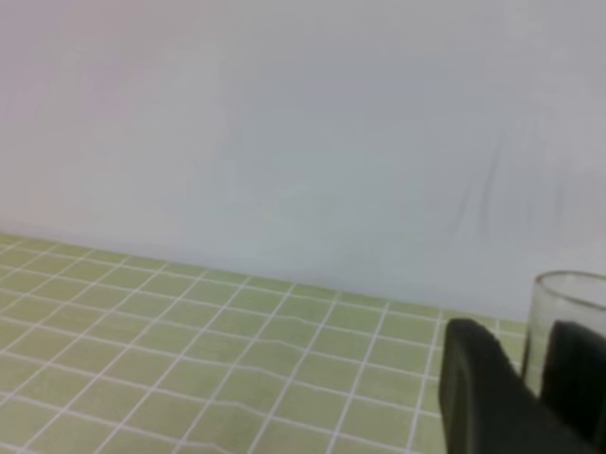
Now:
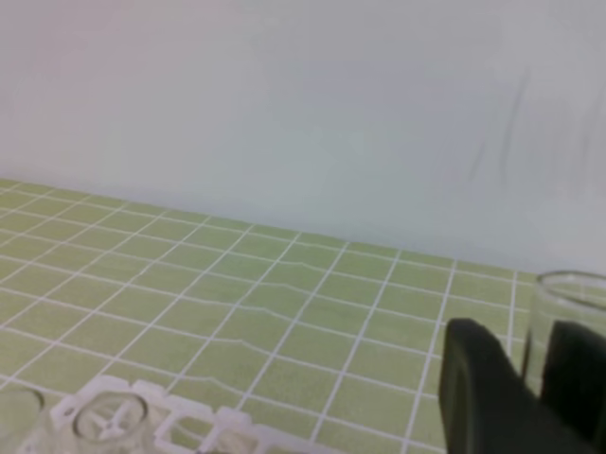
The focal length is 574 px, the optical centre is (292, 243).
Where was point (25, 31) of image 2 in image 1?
[26, 98]
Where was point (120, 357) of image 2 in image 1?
[125, 423]
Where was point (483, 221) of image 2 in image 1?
[466, 273]
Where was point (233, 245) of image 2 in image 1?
[229, 300]
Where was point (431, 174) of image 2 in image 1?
[415, 230]
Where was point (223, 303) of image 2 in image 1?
[222, 362]
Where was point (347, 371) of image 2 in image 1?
[340, 431]
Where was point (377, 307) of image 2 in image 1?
[367, 362]
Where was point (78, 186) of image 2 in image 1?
[79, 241]
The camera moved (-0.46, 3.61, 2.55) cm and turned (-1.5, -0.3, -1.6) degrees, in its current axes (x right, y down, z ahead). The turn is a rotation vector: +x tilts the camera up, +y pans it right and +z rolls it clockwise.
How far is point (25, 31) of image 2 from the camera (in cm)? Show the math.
Match in image 1: (26, 98)
Lens distortion: small
Without the rotation = (26, 98) rotated by (1.5, 0.3, 1.6) degrees = (32, 75)
Shift in y = 75 − 31 = 44 px
Pixels from centre = 75 − 243 = -168 px
Depth = (focal length × move down − pixels from centre × move ahead) / shift = (574 × 3.61 − (-168) × 2.55) / 44 = (2072.14 − (-428.4)) / 44 = 2500.54 / 44 = 56.8 cm
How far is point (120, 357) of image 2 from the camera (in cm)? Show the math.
Match in image 1: (125, 423)
Lens distortion: small
Without the rotation = (125, 423) rotated by (1.5, 0.3, 1.6) degrees = (125, 402)
Shift in y = 402 − 357 = 45 px
Pixels from centre = 402 − 243 = 159 px
Depth = (focal length × move down − pixels from centre × move ahead) / shift = (574 × 3.61 − 159 × 2.55) / 45 = (2072.14 − 405.45) / 45 = 1666.69 / 45 = 37.0 cm
